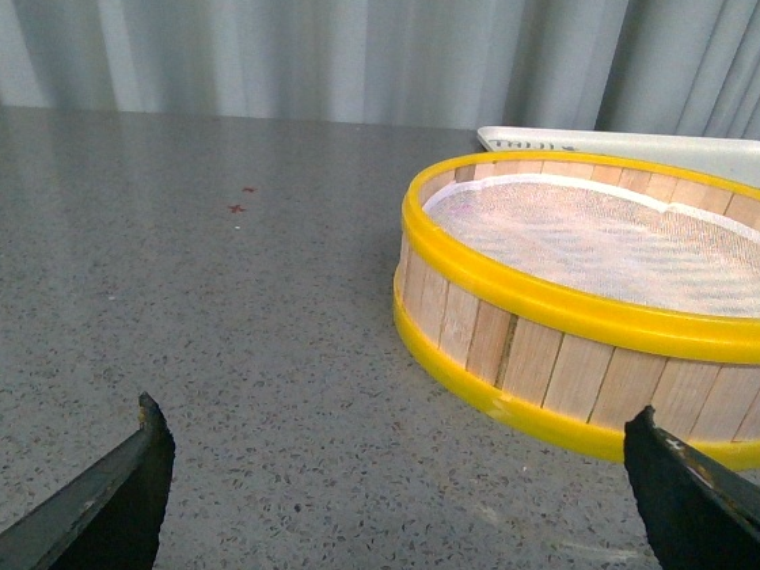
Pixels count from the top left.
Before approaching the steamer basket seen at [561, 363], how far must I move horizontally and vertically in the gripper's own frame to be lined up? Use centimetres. 7.3 centimetres to the right, then 4.5 centimetres down
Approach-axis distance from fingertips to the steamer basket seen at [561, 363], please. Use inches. about 3.6 inches
